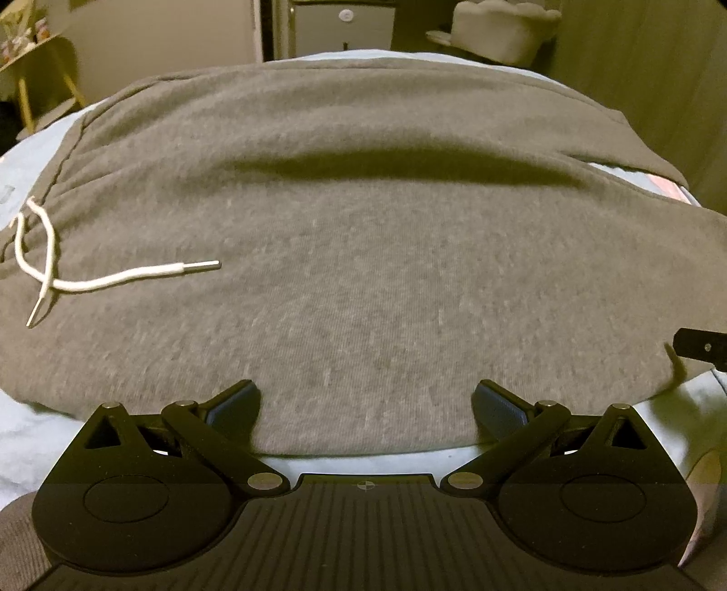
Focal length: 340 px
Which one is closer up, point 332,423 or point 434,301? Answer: Point 332,423
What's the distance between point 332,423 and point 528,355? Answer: 11.8 cm
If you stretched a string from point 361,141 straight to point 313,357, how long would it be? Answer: 15.5 cm
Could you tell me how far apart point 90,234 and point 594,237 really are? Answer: 42.5 cm
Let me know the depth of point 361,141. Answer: 22.8 cm
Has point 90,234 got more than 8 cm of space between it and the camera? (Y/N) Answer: Y
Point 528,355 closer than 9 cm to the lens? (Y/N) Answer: N
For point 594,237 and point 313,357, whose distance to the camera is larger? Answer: Point 594,237
